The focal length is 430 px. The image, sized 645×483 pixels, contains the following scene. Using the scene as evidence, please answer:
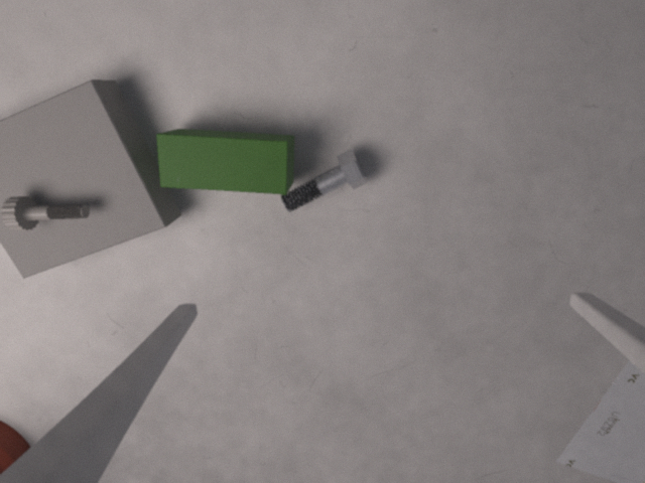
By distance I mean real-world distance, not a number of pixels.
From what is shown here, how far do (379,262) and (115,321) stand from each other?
187mm

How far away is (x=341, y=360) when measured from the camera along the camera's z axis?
0.30 metres

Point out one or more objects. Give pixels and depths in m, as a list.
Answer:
- bolt (328, 182): 0.243 m
- block (226, 161): 0.226 m
- box (80, 168): 0.238 m

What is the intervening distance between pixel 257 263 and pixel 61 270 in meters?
0.13

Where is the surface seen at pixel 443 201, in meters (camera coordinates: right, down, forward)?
(0.073, -0.024, 0.258)

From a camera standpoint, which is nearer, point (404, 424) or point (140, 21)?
point (140, 21)

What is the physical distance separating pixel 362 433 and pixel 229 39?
0.28 m

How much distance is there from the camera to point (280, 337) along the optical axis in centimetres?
29.6

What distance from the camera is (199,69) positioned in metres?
0.24

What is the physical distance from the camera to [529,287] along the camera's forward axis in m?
0.27

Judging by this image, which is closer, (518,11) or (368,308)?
(518,11)

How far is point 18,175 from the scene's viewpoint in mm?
242

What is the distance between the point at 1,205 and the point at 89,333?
0.10 meters

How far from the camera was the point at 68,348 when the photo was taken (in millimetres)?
310

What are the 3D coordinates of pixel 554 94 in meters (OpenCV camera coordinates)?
(0.126, -0.080, 0.234)

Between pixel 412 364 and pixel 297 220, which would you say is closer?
pixel 297 220

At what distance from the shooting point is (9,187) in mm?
244

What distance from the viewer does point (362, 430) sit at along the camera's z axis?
319 millimetres
